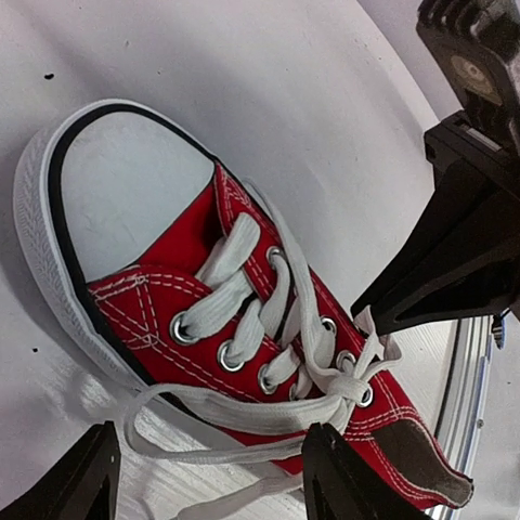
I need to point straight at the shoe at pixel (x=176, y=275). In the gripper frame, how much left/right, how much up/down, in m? Go 0.012 metres left and 0.037 metres up.
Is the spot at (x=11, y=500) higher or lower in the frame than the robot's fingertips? The spot at (x=11, y=500) is lower in the frame.
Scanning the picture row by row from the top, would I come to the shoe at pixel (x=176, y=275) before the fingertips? Yes.
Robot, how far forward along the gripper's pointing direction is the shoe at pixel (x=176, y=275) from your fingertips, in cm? Still 2.7 centimetres.
